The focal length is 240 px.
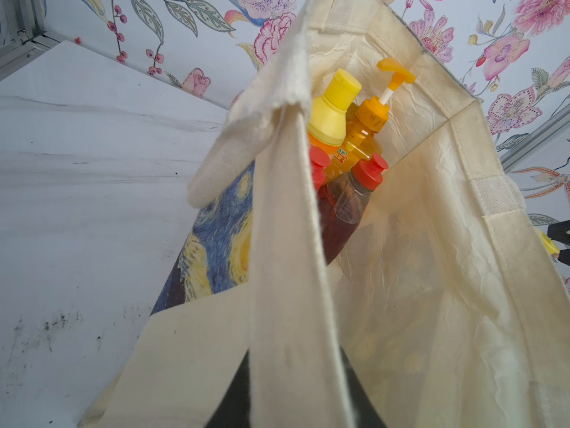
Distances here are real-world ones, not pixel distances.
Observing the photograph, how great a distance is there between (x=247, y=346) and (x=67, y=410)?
6.50 inches

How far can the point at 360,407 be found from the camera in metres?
0.06

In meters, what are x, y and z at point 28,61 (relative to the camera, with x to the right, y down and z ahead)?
(-0.387, -0.216, 0.377)

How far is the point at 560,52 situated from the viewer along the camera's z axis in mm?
538

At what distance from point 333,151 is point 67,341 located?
28.6cm

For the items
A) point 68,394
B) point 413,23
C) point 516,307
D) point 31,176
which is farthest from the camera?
point 413,23

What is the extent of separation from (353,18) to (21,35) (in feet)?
1.83

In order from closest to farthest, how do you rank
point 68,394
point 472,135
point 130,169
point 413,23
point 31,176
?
1. point 68,394
2. point 472,135
3. point 31,176
4. point 130,169
5. point 413,23

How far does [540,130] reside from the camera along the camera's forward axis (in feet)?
2.21

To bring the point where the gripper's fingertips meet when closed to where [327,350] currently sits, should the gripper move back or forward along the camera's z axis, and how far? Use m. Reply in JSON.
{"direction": "back", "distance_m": 0.038}

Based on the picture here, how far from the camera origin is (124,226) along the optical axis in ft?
0.96

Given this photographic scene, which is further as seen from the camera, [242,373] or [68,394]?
[68,394]

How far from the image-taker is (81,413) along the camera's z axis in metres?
0.20

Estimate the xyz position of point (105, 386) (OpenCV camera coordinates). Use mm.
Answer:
(-149, 134, 210)

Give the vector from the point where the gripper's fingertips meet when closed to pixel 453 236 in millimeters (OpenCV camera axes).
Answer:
(151, -29, 118)

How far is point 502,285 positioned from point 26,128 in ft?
1.73

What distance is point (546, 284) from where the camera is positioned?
6.49 inches

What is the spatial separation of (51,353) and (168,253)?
0.399 ft

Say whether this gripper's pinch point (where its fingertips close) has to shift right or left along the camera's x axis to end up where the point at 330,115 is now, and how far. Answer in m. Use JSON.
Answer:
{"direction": "right", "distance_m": 0.037}

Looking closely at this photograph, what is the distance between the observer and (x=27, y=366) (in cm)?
19.8

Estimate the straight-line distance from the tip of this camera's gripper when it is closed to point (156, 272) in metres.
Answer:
0.24

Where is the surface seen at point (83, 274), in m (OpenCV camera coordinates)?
(-0.199, 0.056, 0.249)

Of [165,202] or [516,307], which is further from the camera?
[165,202]

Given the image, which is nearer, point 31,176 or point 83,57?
point 31,176

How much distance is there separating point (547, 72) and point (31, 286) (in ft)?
3.39

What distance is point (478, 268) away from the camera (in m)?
0.19

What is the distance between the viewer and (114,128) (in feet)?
1.22
